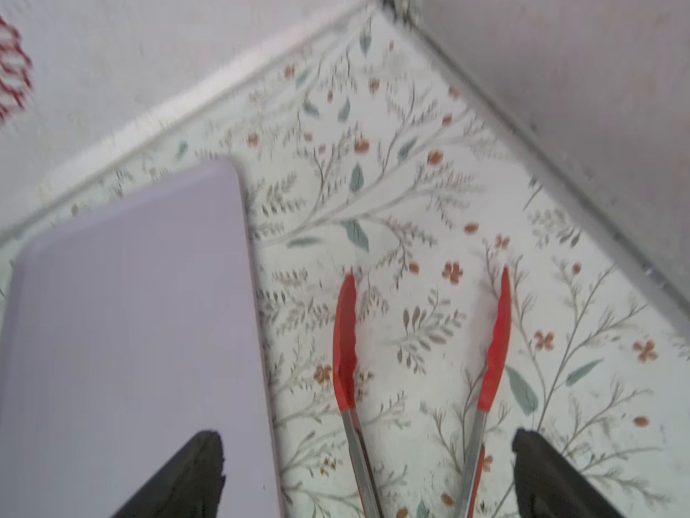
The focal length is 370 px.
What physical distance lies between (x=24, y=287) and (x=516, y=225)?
0.508 meters

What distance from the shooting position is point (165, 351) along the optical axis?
0.344 meters

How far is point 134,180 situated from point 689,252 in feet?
1.777

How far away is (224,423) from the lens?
304 millimetres

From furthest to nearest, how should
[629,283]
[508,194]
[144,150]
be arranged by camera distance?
[144,150], [508,194], [629,283]

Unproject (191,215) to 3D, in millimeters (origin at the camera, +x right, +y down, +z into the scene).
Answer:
(-156, -43, 393)

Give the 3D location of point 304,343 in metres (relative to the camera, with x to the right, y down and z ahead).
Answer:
(-0.032, 0.064, 0.312)

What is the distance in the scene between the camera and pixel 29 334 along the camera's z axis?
400 millimetres

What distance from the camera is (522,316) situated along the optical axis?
0.269 meters

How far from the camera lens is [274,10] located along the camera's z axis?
0.441 m

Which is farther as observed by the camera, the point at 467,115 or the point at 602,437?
the point at 467,115

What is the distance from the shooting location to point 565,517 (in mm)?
70

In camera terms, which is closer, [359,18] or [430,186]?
[430,186]

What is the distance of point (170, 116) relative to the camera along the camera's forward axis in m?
0.479

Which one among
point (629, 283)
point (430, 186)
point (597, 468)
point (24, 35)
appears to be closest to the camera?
point (597, 468)

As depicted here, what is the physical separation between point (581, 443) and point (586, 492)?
20.7 centimetres

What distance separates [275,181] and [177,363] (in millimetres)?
181

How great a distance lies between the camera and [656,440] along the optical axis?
222 mm

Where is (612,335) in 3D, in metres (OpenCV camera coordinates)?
(0.186, 0.049, 0.247)

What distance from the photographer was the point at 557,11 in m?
0.275

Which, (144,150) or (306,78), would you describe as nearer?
(306,78)

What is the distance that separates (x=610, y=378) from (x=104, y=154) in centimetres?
57.3

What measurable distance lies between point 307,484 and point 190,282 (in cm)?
19.8
